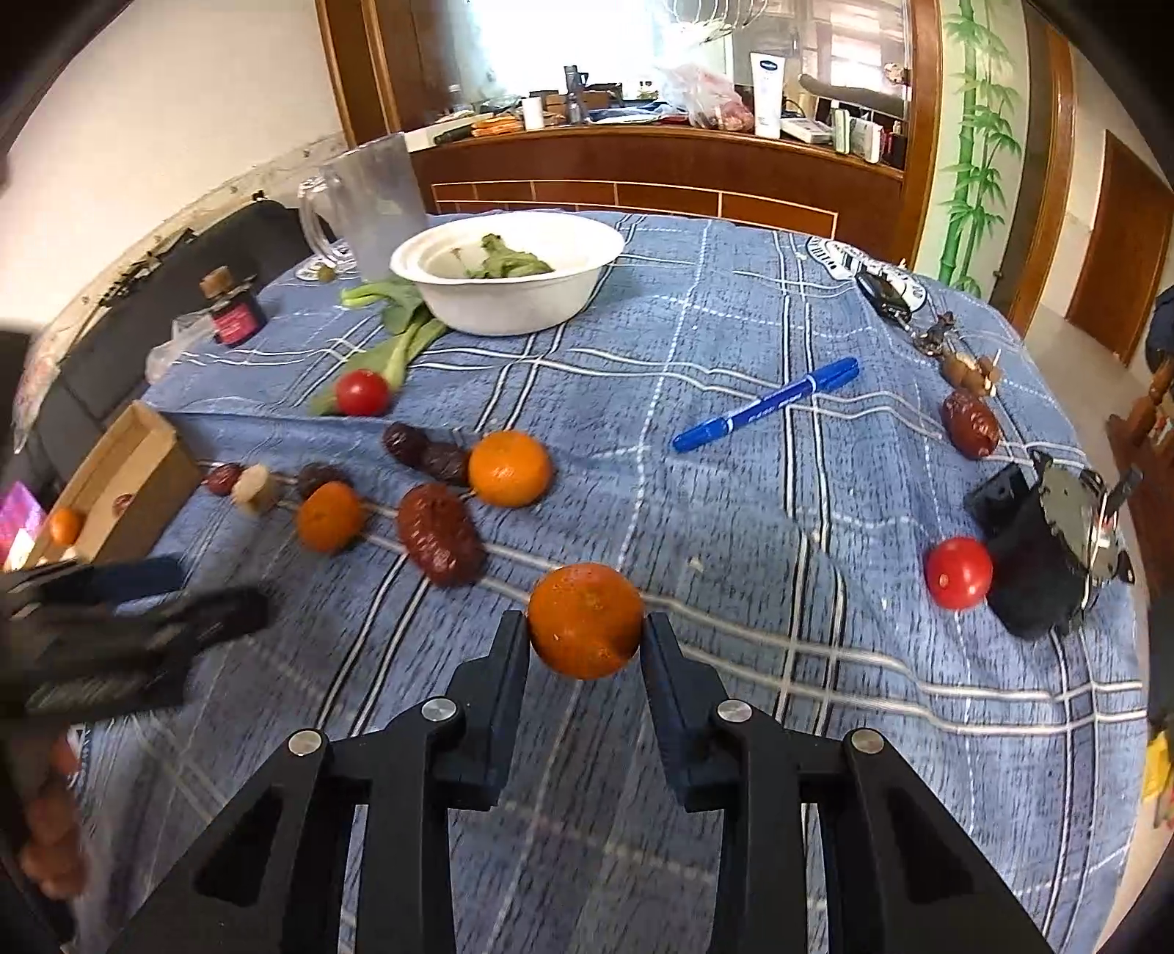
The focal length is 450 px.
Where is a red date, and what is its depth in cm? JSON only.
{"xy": [441, 534], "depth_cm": 16.2}
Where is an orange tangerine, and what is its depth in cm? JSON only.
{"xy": [585, 621], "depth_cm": 10.8}
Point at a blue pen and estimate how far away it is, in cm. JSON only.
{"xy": [767, 404], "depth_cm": 20.8}
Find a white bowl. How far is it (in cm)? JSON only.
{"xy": [514, 294], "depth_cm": 22.9}
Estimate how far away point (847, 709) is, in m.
0.12
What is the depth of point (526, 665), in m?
0.10
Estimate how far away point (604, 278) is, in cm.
31.0
